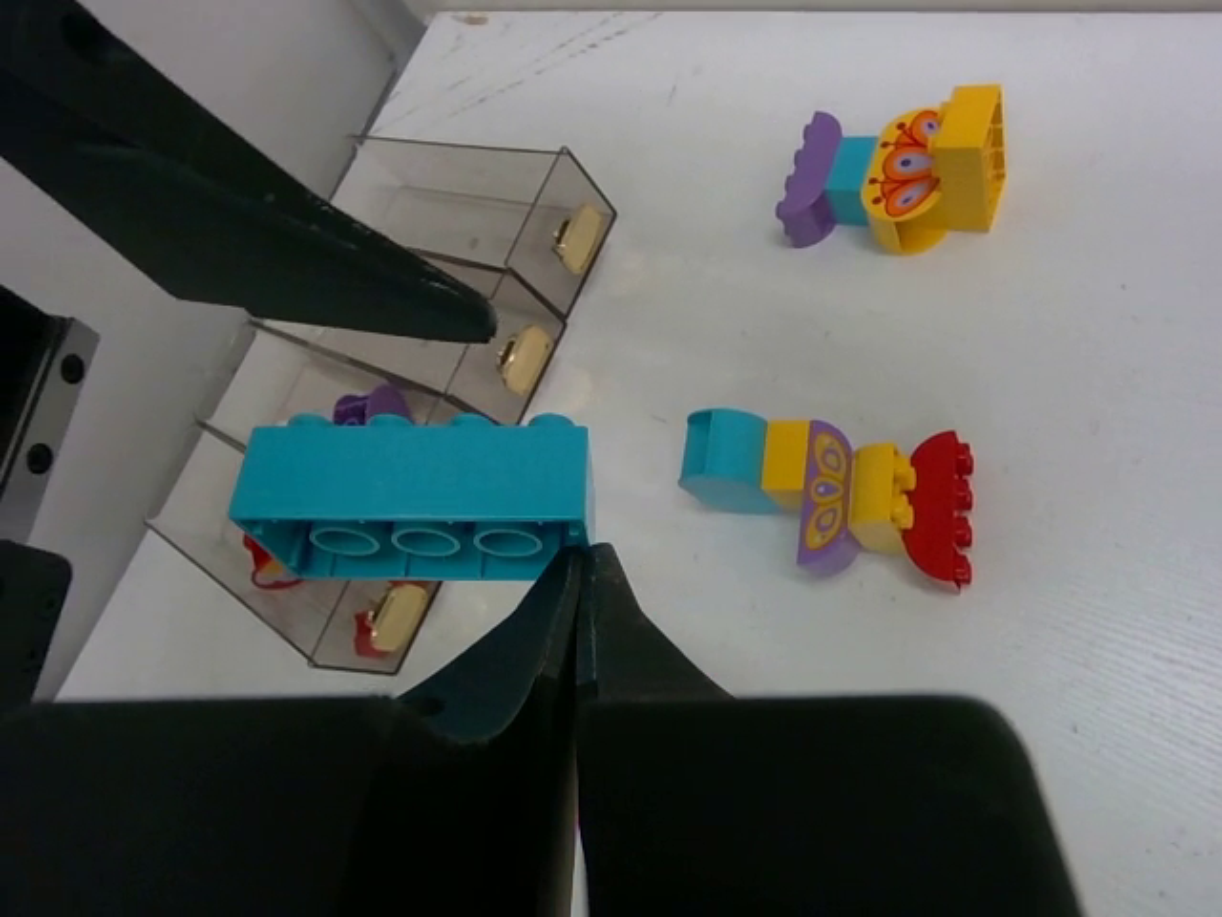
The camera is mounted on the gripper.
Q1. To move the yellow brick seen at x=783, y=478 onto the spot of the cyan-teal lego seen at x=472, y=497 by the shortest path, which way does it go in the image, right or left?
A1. Left

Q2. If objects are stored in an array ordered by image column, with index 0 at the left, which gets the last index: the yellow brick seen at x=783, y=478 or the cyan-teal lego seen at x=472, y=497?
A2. The yellow brick

